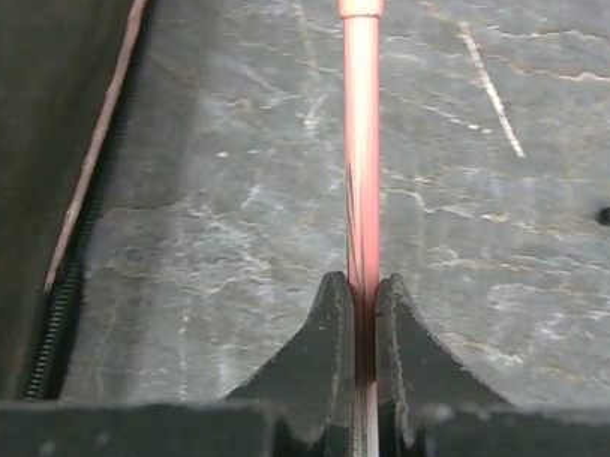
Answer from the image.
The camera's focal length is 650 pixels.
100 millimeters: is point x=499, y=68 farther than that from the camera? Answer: Yes.
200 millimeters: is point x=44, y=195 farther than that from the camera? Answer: Yes.
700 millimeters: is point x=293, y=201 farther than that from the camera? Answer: No.
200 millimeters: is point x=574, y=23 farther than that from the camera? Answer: Yes.
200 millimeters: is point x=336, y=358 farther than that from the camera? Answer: No.
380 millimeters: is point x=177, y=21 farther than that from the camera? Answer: No.
